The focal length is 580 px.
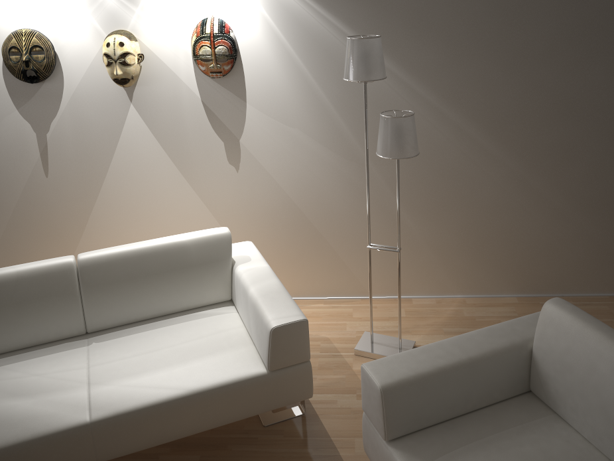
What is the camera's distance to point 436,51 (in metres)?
3.10

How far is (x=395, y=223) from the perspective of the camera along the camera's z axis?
11.6 ft

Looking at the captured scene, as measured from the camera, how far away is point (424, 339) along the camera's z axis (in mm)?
3304

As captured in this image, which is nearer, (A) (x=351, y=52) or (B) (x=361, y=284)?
(A) (x=351, y=52)

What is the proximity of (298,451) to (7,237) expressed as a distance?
236cm

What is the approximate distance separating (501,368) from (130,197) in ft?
7.77

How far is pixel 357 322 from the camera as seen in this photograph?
3504 mm

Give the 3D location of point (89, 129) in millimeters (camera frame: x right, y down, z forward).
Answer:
(-1301, -600, 3436)

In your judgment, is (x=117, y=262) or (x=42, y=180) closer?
(x=117, y=262)

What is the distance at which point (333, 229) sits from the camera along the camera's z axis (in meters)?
3.57

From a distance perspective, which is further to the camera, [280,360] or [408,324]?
[408,324]

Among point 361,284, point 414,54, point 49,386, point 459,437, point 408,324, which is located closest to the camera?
point 459,437

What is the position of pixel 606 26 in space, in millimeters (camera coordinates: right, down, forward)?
(1614, -1087, 2980)

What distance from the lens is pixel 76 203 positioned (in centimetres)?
364

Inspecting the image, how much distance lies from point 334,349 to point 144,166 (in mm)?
1541

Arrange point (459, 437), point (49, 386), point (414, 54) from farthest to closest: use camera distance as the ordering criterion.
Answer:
point (414, 54) > point (49, 386) > point (459, 437)

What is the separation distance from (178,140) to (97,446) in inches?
67.5

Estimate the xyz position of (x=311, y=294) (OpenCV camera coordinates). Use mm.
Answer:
(32, 394, 3762)

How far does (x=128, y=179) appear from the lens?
3.54 m

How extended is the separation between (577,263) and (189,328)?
2308mm

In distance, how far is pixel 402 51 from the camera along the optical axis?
3113 mm

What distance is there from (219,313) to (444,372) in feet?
3.93

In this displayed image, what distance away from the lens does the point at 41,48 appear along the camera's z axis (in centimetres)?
322
